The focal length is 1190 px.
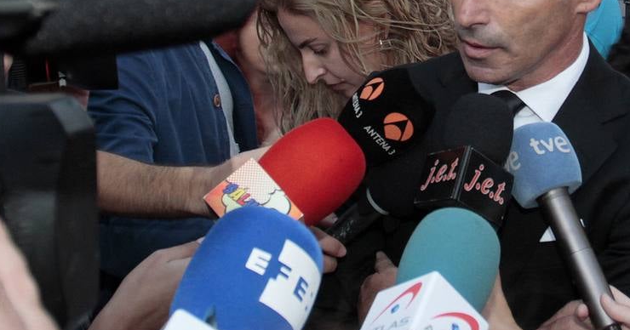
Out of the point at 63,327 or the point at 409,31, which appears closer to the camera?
the point at 63,327

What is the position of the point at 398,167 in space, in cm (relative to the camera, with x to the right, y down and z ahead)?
(16, 0, 230)

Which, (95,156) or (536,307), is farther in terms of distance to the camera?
(536,307)

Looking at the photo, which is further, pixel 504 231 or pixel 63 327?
pixel 504 231

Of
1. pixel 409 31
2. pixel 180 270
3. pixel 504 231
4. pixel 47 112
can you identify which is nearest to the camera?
pixel 47 112

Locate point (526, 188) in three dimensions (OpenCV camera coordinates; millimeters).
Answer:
(357, 40, 1997)

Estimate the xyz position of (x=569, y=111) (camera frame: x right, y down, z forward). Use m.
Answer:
(0.51, -0.10, 2.34)

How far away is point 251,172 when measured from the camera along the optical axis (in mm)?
1994

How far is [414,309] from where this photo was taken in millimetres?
1502

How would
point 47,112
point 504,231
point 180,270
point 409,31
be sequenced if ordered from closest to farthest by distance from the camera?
point 47,112 < point 180,270 < point 504,231 < point 409,31

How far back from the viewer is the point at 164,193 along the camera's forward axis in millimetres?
2281

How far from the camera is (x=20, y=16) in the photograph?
746mm

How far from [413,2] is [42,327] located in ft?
6.92

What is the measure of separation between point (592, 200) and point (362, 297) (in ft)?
1.52

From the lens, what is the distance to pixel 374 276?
2118 mm

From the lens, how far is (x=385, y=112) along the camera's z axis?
7.47 feet

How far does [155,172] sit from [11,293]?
1.48m

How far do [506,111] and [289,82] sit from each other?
1.08 m

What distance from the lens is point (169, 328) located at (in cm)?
126

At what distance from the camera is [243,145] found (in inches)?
124

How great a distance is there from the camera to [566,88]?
241cm

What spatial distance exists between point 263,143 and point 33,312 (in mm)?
2794

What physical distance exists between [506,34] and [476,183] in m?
0.54
